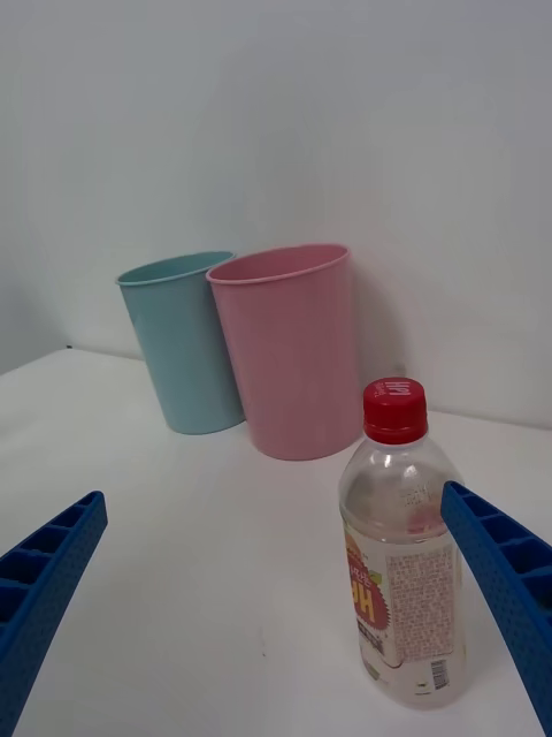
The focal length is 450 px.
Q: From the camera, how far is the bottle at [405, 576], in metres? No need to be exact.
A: 0.23
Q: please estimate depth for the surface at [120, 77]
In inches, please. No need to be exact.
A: 26
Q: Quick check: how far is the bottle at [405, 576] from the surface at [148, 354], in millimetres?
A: 457
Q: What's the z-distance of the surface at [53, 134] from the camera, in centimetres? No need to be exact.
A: 81
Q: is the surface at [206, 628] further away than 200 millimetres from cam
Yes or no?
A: yes
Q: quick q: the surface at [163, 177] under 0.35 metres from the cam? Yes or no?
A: no
